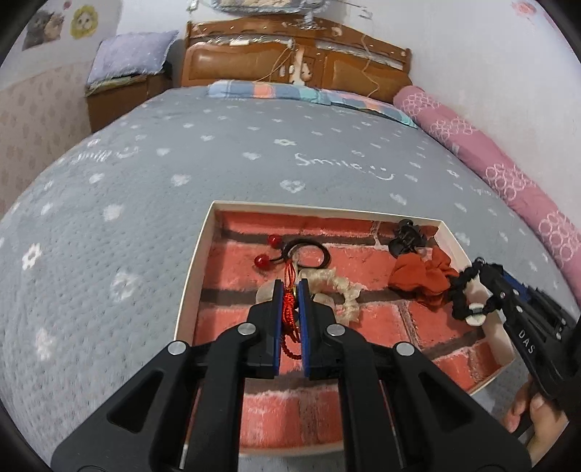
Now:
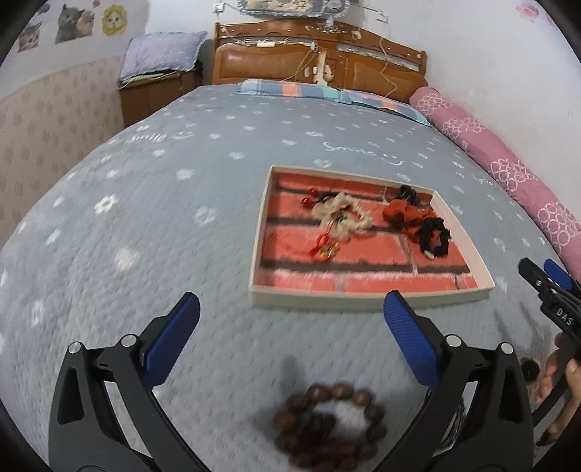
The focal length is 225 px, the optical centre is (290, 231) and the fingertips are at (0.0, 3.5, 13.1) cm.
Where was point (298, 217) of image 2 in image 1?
[249, 288]
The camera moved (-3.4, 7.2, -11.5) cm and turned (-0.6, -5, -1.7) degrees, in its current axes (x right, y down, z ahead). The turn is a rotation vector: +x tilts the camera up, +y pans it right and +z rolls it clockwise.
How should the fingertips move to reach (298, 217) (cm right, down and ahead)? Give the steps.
In image 1: (249, 288)
Lens distortion: small
Corrected for the turn = (249, 288) rotated by (0.6, 5, 1.7) degrees = (267, 284)
Shift in y = 284 - 217 = 67 px
Pixels from centre = 284 - 231 = 53 px
Depth = (focal length * move down - pixels from centre * move ahead) / shift = (225 * 7.2 - 53 * (-11.5)) / 67 = (1620 - (-609.5)) / 67 = 2229.5 / 67 = 33.3 cm
Right of the camera = (x - centre x) * depth / focal length = (298 - 290) * 33.3 / 225 = 1.2 cm
Down from the camera = (y - centre y) * depth / focal length = (217 - 231) * 33.3 / 225 = -2.1 cm
From the fingertips = (right, down, depth) - fingertips = (1.2, -2.1, 33.3) - (0.0, 3.5, 13.1) = (1.2, -5.6, 20.2) cm
Is that point where the fingertips would close? no
